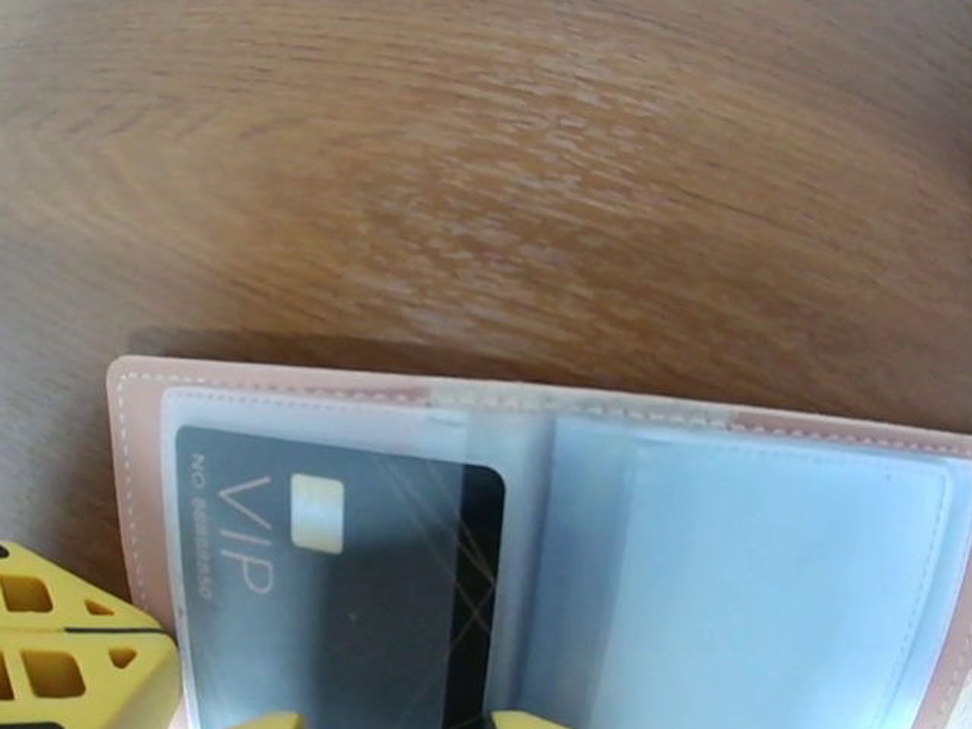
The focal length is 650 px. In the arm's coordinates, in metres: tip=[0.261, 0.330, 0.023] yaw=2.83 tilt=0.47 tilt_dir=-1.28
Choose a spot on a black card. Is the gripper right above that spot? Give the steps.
Black card: pixel (379, 581)
Where the gripper would land: (434, 713)
Gap right in the image ≈ -0.008 m
Gap up in the image ≈ 0.022 m
Image right, in the arm's axes = (cos(yaw), sin(yaw)) = (cos(2.83), sin(2.83)) = (-0.952, 0.307)
Image up, in the arm's axes = (-sin(yaw), cos(yaw)) = (-0.307, -0.952)
Move = gap right × image right + gap up × image up = -0.008 × (-0.952, 0.307) + 0.022 × (-0.307, -0.952) = (0.001, -0.023) m
Target = tip + move = (0.261, 0.330) + (0.001, -0.023) = (0.262, 0.307) m
Length of the move = √(0.001² + (-0.023)²) = 0.023 m
Lined up (within 0.02 m)? 0.023 ≥ 0.02, so no
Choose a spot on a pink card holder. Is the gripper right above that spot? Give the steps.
Pink card holder: pixel (136, 474)
Where the gripper would land: (434, 713)
Gap right in the image ≈ -0.058 m
Gap up in the image ≈ 0.034 m
Image right, in the arm's axes = (cos(yaw), sin(yaw)) = (cos(2.83), sin(2.83)) = (-0.952, 0.307)
Image up, in the arm's axes = (-sin(yaw), cos(yaw)) = (-0.307, -0.952)
Move = gap right × image right + gap up × image up = -0.058 × (-0.952, 0.307) + 0.034 × (-0.307, -0.952) = (0.045, -0.050) m
Target = tip + move = (0.261, 0.330) + (0.045, -0.050) = (0.306, 0.280) m
Length of the move = √(0.045² + (-0.050)²) = 0.067 m
Lined up (within 0.02 m)? 0.067 ≥ 0.02, so no
